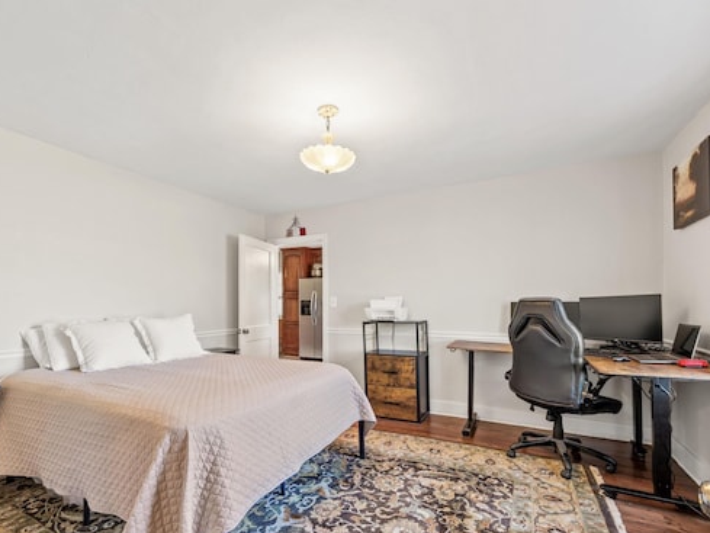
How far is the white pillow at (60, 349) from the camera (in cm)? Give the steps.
Edges: (53, 322), (65, 370)
Actual size ~ 35.0 cm
Size in pixels = sqrt((65 - 53)**2 + (370 - 322)**2) = 49 px
Focal length ~ 380 px
Depth = focal length * actual size / size in pixels = 380 * 35.0 / 49 = 271.4 cm
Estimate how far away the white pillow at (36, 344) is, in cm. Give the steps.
Edges: (31, 325), (42, 368)
Actual size ~ 31.5 cm
Size in pixels = sqrt((42 - 31)**2 + (368 - 325)**2) = 44 px
Depth = focal length * actual size / size in pixels = 380 * 31.5 / 44 = 272.0 cm
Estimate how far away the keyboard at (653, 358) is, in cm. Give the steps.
Edges: (629, 357), (683, 357)
Actual size ~ 33.4 cm
Size in pixels = 683 - 629 = 54 px
Depth = focal length * actual size / size in pixels = 380 * 33.4 / 54 = 235.0 cm
